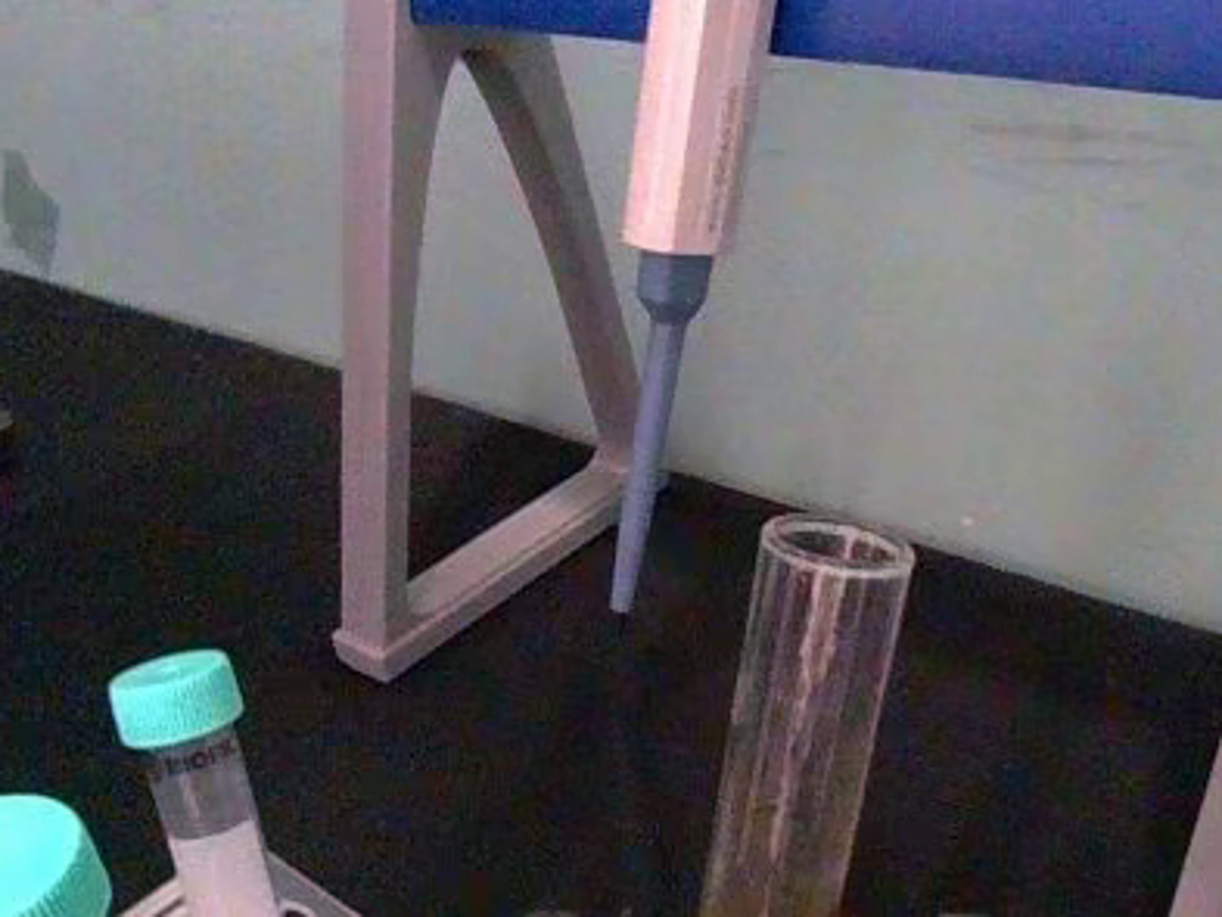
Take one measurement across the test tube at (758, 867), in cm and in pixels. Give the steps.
True size ≈ 1.6 cm
Opposite edges: (711, 859), (839, 883)
Apparent size = √((839 − 711)² + (883 − 859)²) = 130 px
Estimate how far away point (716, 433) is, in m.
0.52
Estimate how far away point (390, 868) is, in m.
0.35
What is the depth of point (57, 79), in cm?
68.3
